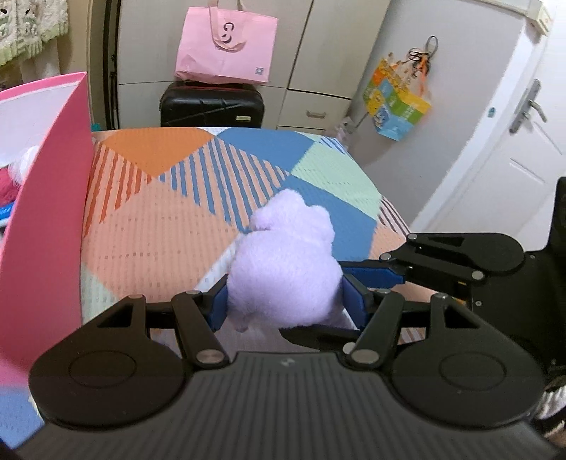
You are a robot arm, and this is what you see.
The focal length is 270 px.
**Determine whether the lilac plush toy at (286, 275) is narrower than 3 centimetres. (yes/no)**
no

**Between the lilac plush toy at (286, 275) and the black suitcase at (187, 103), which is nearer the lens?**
Looks like the lilac plush toy.

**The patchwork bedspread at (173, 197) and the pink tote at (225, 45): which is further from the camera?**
The pink tote is further.

